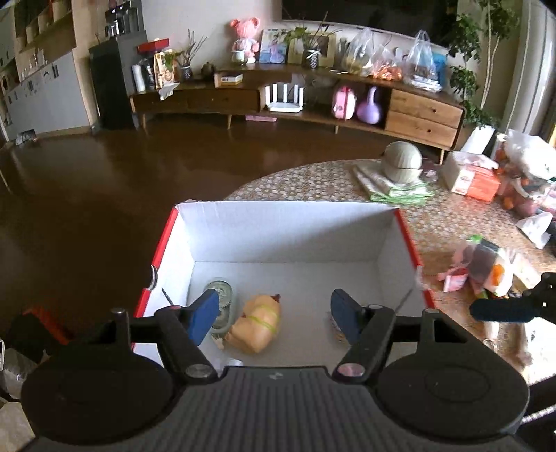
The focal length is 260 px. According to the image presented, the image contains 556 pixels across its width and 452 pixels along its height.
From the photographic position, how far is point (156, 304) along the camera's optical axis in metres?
0.23

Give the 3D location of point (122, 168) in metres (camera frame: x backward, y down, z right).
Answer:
(-1.538, -0.434, -1.058)

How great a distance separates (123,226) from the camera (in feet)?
3.86

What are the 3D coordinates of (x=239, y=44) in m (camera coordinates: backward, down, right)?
(-1.468, -1.307, -0.249)

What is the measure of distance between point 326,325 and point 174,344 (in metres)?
0.26

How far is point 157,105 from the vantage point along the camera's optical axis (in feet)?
5.63

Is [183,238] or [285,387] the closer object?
[285,387]

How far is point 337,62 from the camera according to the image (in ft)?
4.63

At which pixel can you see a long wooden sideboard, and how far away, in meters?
(295, 94), 1.586 meters

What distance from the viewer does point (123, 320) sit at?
8.3 cm

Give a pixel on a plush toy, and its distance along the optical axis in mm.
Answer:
[245,36], 1438 mm

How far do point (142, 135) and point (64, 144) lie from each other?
3.931 ft

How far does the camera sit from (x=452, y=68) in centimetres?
118.0

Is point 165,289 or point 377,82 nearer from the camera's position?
point 165,289

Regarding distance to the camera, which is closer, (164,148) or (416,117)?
(416,117)

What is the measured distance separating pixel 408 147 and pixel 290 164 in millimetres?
1060

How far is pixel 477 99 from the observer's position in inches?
45.97

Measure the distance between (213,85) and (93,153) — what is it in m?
1.18

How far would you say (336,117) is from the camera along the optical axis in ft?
4.99
